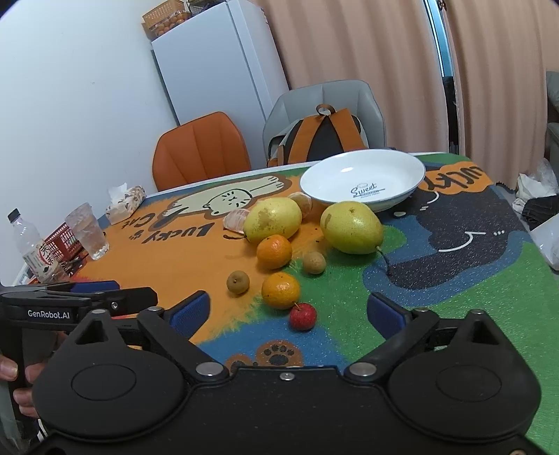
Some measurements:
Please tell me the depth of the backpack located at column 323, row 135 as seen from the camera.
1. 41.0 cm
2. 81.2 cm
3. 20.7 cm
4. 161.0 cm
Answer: 2.
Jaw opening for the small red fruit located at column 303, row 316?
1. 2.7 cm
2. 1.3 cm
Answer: 1.
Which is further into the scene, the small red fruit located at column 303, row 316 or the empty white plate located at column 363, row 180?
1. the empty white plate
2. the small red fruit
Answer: 1.
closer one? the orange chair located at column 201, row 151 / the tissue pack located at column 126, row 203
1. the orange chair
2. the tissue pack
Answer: 2.
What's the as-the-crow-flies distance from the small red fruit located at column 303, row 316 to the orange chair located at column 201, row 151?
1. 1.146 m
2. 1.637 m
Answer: 1.
